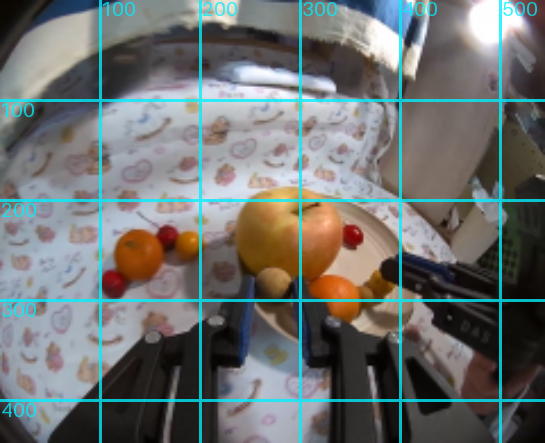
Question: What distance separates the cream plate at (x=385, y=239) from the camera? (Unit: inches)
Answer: 9.4 inches

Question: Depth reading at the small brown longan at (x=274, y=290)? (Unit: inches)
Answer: 4.6 inches

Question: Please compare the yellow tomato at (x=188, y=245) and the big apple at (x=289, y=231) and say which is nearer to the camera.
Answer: The big apple

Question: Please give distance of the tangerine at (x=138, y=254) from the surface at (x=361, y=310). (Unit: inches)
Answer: 8.4 inches

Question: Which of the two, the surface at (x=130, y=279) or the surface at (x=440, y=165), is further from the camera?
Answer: The surface at (x=440, y=165)

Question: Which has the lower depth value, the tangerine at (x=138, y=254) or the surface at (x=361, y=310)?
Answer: The tangerine at (x=138, y=254)

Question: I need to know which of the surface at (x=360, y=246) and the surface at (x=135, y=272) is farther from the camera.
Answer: The surface at (x=360, y=246)

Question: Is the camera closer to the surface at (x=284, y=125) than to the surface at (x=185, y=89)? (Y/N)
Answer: N

